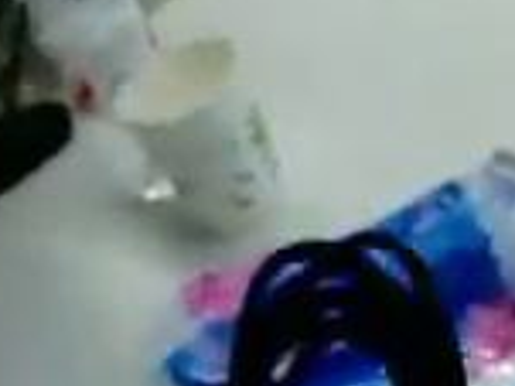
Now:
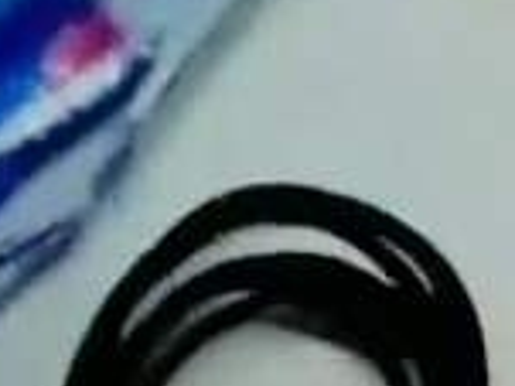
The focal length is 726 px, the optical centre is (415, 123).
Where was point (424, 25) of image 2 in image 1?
out of view
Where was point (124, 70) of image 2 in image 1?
out of view
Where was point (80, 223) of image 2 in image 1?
out of view
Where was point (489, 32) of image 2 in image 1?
out of view
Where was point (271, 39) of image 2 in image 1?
out of view
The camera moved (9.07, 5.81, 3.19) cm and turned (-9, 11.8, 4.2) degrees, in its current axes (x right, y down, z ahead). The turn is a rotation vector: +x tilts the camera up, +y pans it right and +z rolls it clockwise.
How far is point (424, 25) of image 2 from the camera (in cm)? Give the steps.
Match in image 1: out of view, so can't triangulate
Depth: about 21.5 cm
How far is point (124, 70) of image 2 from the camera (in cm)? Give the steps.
Match in image 1: out of view, so can't triangulate
Depth: about 20.9 cm
